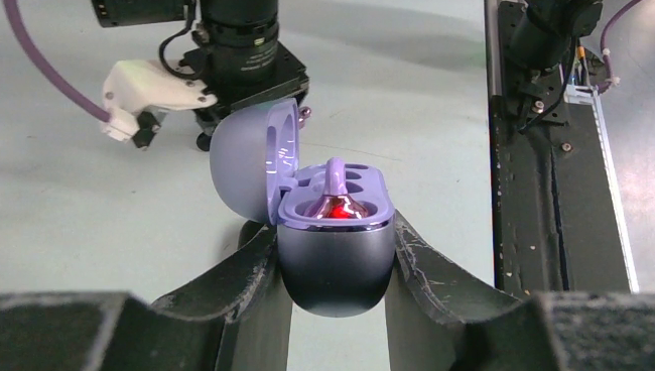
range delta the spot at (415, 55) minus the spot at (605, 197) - 3.7 in
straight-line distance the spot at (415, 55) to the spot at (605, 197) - 10.3 in
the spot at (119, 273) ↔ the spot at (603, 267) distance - 17.1 in
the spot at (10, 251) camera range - 15.2 in
